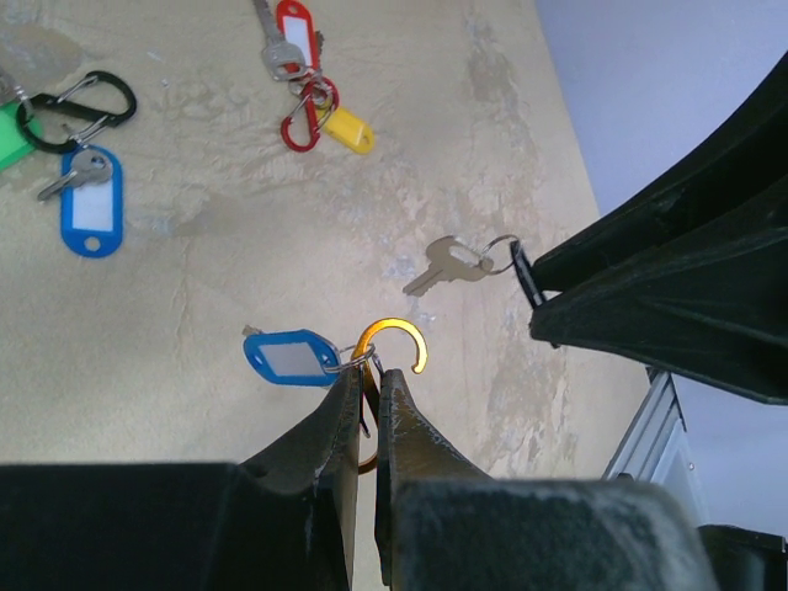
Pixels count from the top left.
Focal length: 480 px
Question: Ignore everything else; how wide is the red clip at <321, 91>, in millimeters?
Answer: 18 mm.

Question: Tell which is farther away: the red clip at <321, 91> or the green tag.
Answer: The red clip.

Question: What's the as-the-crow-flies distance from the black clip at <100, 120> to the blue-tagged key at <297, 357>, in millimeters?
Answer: 139 mm.

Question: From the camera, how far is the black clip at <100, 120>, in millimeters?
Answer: 202 mm.

